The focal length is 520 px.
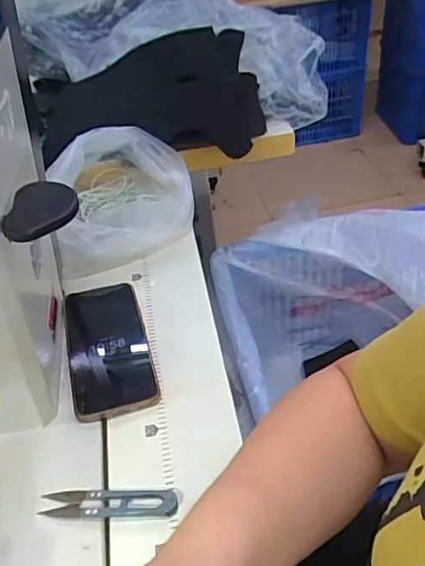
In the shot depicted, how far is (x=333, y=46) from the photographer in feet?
6.422

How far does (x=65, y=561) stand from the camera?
0.377m

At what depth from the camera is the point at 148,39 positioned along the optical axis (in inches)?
29.49

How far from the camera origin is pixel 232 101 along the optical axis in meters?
0.731

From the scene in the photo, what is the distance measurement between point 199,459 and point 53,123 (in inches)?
21.86

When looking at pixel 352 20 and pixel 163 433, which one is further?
pixel 352 20

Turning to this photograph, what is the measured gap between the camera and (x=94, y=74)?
79.9 cm

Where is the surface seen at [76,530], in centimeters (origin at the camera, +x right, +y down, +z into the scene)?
(-10.1, 18.3, 39.0)

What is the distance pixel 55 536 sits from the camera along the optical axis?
0.389m

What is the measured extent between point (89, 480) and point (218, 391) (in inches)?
5.25

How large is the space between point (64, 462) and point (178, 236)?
292 millimetres

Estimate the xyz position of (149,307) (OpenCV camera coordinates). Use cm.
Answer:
(-6.8, 2.6, 55.8)

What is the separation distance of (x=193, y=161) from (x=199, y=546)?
1.893ft

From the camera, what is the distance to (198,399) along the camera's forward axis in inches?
18.66

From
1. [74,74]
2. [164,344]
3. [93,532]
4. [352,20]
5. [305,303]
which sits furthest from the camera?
[352,20]

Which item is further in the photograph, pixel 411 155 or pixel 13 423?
pixel 411 155

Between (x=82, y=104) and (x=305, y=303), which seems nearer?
(x=82, y=104)

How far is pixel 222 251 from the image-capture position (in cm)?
84.9

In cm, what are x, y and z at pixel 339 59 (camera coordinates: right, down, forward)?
(50.2, -88.2, 203.6)

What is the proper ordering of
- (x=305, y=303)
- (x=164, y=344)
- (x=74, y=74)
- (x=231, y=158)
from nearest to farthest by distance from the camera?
(x=164, y=344), (x=231, y=158), (x=74, y=74), (x=305, y=303)

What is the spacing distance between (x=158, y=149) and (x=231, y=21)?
272 mm

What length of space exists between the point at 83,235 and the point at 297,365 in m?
0.592

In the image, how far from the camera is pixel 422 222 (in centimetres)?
79.5
